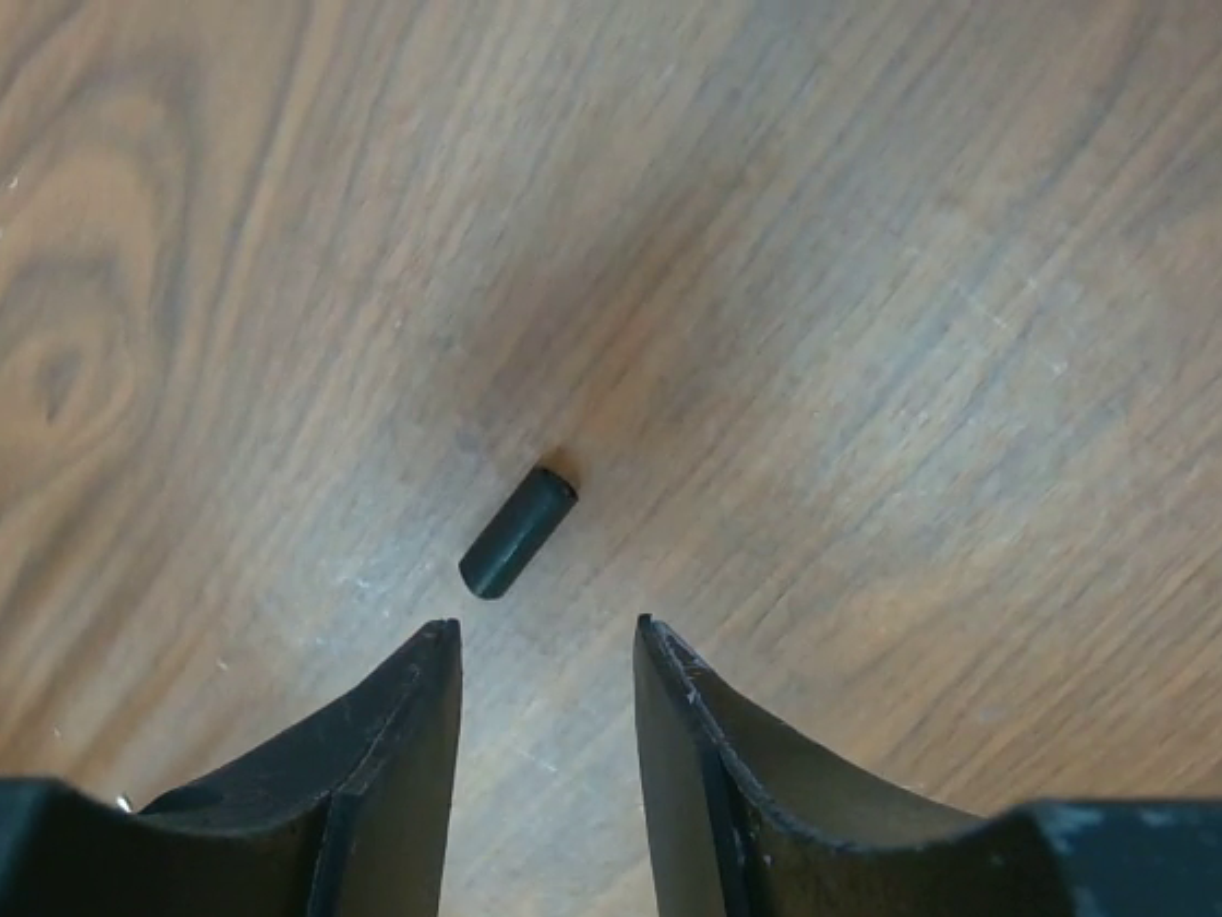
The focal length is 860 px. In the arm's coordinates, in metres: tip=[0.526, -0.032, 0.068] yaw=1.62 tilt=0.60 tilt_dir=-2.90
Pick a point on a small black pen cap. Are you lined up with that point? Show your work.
Small black pen cap: at (518, 531)
Going straight down, the gripper lands at: (573, 554)
Offset right in the picture ≈ -0.012 m
Offset up in the picture ≈ 0.008 m
Picture right, in the arm's axes = (cos(yaw), sin(yaw)) = (cos(1.62), sin(1.62)) = (-0.049, 0.999)
Picture up, in the arm's axes = (-sin(yaw), cos(yaw)) = (-0.999, -0.049)
Move = offset right × picture right + offset up × picture up = -0.012 × (-0.049, 0.999) + 0.008 × (-0.999, -0.049) = (-0.007, -0.012) m
New position = tip + move = (0.526, -0.032) + (-0.007, -0.012) = (0.519, -0.044) m
Distance to move = √((-0.007)² + (-0.012)²) = 0.014 m
Lined up (within 0.02 m)? 0.014 < 0.02, so yes
